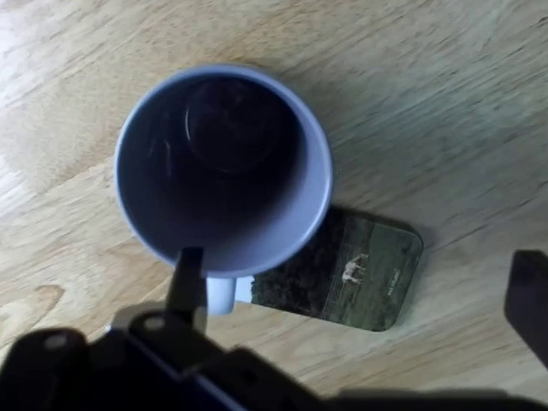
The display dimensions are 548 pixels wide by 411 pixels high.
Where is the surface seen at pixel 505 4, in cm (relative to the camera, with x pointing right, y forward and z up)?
(13.0, 32.1, 11.4)

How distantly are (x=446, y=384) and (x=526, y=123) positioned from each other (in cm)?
18.6

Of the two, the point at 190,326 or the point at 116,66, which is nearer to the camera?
the point at 190,326

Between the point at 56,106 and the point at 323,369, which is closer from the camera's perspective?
the point at 56,106

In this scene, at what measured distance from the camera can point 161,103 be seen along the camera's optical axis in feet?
0.778

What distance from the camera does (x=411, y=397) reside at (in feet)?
0.322

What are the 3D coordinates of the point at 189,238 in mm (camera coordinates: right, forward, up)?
(-37, 246, -15)

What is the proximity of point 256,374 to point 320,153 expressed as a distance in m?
0.135

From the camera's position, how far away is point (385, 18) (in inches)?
12.62

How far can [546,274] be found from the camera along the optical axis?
14.4cm

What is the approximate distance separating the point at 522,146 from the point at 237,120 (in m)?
0.174

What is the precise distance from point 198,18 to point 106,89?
0.068 metres

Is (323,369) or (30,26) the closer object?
(30,26)

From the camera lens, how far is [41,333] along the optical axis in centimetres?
10.8

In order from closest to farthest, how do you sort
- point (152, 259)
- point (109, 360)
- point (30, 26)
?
1. point (109, 360)
2. point (30, 26)
3. point (152, 259)

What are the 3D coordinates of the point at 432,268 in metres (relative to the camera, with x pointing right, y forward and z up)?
(0.103, 0.370, -0.041)

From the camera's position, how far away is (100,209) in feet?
1.141

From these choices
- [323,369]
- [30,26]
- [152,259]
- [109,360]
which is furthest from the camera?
[323,369]

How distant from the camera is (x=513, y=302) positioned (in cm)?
16.0

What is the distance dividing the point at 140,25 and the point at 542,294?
0.256 meters

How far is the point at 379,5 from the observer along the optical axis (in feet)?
1.045

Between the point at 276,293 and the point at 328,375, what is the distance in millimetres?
79

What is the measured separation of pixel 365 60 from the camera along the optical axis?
1.073ft
